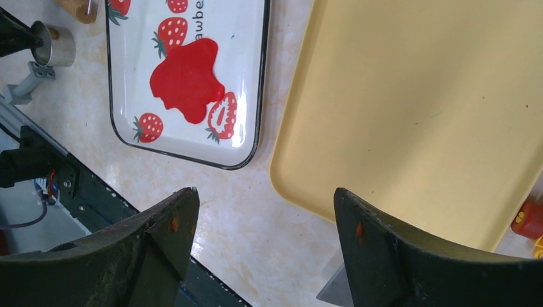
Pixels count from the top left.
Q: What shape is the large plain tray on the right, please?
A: Rectangular with rounded corners
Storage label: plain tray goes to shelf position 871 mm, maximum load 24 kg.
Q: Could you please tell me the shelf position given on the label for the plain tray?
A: 871 mm
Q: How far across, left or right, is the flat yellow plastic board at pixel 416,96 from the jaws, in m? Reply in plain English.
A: The side offset from the fingertips to the flat yellow plastic board at pixel 416,96 works out to 0.136 meters to the right.
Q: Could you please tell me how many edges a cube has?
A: 12 edges
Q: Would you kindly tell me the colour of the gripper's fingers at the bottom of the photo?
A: The gripper's fingers are black.
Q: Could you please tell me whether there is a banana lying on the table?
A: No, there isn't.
